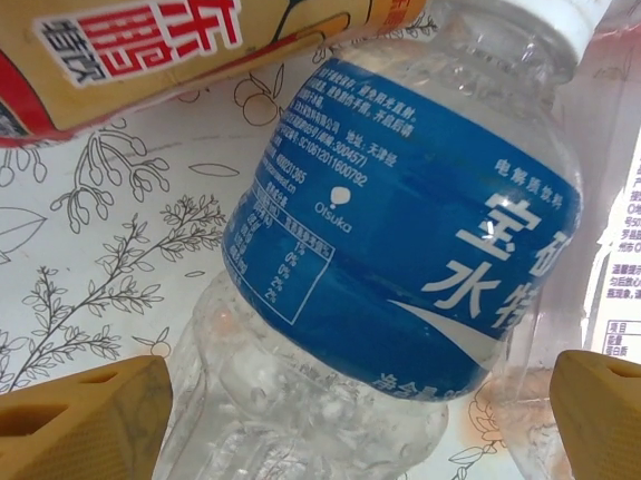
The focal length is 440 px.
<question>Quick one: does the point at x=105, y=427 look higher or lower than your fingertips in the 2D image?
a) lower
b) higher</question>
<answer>a) lower</answer>
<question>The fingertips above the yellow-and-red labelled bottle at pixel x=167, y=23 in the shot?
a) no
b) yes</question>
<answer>a) no</answer>
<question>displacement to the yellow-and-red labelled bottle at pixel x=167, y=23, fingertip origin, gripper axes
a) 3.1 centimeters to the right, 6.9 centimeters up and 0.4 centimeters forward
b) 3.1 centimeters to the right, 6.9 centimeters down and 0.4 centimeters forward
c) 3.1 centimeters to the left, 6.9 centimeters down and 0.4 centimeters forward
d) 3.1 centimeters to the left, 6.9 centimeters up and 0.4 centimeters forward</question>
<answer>d) 3.1 centimeters to the left, 6.9 centimeters up and 0.4 centimeters forward</answer>
